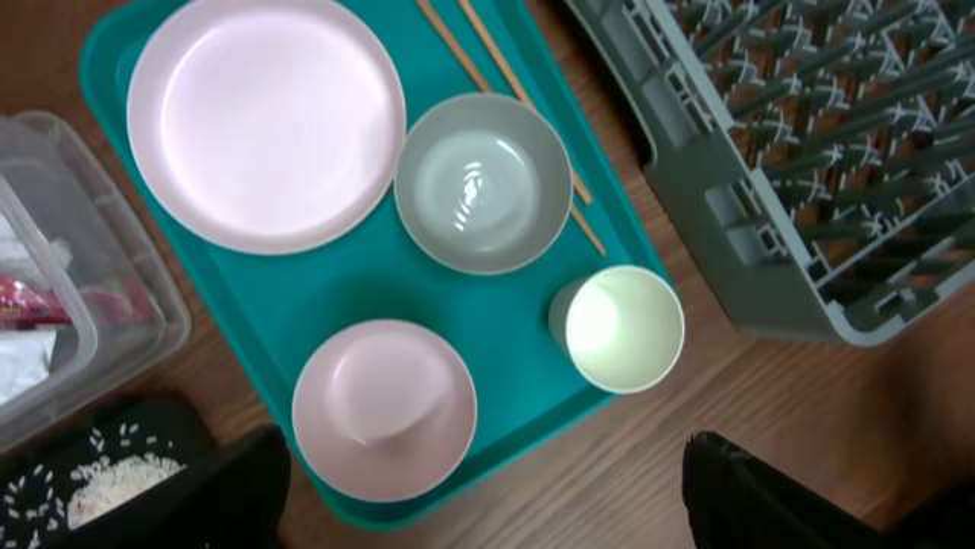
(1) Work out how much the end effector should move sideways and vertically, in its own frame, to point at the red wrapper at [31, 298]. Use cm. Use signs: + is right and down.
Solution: -28.2, 7.3
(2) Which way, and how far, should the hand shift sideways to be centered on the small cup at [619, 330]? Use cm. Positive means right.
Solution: 9.2
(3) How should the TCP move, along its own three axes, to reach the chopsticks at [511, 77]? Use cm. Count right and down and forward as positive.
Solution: 1.6, -4.2, 33.0
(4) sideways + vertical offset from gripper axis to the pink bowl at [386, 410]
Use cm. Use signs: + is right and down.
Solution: -7.5, 17.6
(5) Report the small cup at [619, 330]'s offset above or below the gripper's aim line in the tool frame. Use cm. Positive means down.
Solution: 11.7
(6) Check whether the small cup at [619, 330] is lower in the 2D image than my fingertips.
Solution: no
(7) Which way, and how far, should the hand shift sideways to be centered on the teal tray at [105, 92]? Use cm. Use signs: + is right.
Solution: -26.8
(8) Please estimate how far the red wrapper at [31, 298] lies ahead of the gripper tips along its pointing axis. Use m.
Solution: 0.194
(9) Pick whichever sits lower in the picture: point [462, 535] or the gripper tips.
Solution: point [462, 535]
